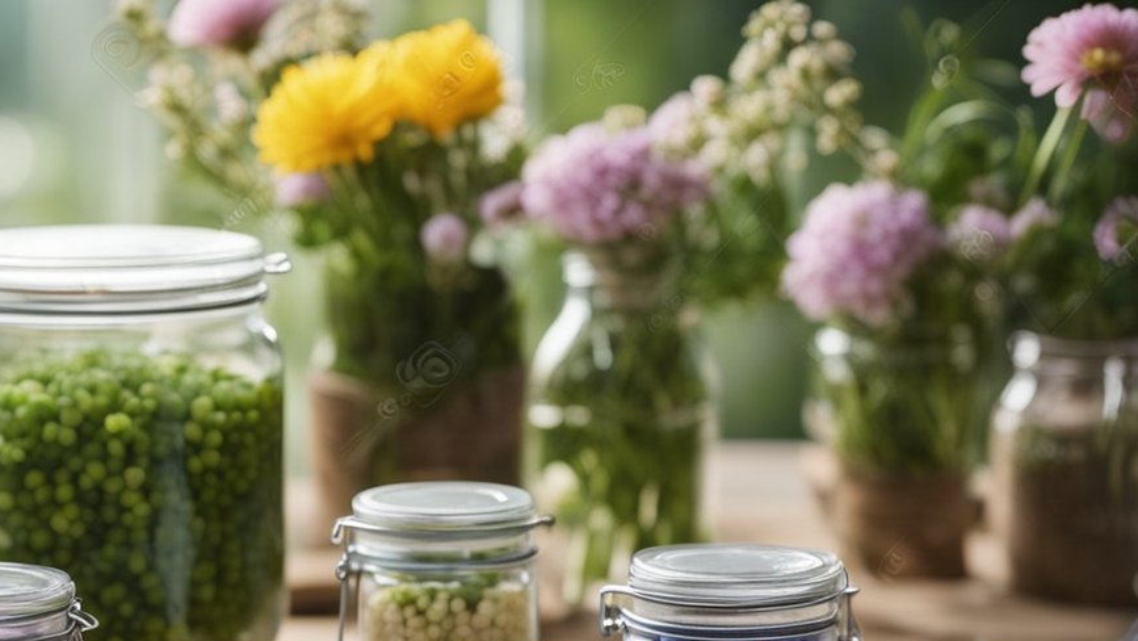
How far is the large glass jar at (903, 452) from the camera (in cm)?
142.6
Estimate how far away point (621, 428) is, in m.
1.412
